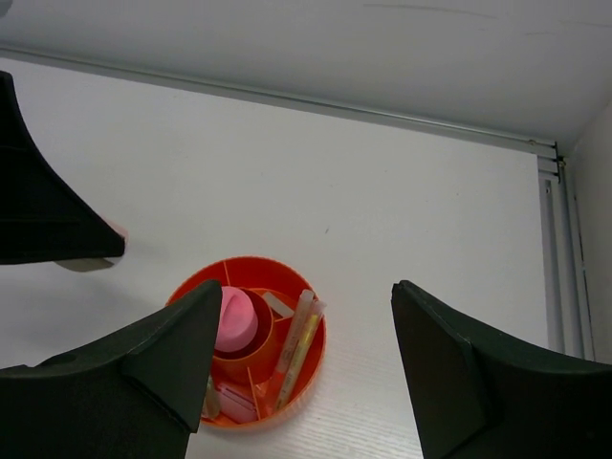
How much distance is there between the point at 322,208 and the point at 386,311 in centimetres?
16.1

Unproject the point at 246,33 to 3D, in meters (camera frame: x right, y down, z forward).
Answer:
(-0.108, -0.325, 0.606)

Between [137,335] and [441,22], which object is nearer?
[137,335]

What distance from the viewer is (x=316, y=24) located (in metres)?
0.564

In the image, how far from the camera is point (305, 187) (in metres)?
0.527

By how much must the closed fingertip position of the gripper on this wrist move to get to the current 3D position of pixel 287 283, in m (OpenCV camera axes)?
(-0.023, 0.027, 0.225)

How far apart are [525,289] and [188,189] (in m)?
0.453

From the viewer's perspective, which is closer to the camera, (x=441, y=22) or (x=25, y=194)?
(x=25, y=194)

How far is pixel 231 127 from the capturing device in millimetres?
595

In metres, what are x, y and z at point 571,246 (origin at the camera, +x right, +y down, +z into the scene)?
(0.349, 0.016, 0.503)

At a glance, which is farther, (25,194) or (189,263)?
(189,263)

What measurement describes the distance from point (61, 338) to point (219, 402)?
0.215 metres

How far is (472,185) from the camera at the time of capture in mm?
528

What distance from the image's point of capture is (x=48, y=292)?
445 millimetres

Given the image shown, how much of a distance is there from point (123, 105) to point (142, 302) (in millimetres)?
371

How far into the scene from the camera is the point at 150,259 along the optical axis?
0.468 metres

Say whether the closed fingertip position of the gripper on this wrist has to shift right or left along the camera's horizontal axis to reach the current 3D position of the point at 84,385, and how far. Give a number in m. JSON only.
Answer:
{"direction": "left", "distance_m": 0.034}

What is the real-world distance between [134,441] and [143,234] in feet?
1.489

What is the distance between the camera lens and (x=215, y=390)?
1.095ft

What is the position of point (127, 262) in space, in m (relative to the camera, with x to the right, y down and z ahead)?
(-0.231, 0.035, 0.466)

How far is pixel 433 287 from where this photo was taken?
446mm

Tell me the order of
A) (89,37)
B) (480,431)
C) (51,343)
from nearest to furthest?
(480,431), (51,343), (89,37)

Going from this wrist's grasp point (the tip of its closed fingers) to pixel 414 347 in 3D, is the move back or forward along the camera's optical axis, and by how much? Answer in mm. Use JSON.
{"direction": "back", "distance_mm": 29}

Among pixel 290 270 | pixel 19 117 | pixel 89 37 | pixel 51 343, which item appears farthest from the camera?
pixel 89 37

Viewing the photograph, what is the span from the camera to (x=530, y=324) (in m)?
0.420

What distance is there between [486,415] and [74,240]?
24.6 cm

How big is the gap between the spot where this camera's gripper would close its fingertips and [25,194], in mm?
179
